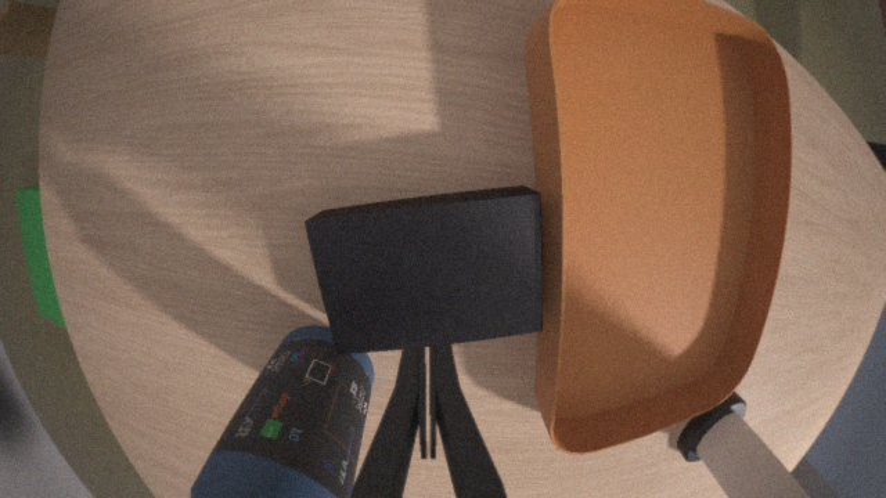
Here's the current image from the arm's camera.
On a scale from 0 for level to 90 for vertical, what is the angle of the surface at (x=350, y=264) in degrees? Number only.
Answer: 0
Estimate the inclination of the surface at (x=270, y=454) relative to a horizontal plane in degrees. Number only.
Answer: 89
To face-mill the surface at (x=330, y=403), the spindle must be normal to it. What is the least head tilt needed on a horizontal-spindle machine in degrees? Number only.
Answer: 0
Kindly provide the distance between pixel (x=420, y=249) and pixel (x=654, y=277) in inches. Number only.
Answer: 6.1
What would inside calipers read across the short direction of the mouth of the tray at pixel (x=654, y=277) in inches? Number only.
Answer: 7.2
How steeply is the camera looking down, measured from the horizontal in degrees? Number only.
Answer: 73
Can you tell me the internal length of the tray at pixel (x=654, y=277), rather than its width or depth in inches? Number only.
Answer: 10.9
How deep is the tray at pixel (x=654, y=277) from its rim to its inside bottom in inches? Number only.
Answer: 1.4
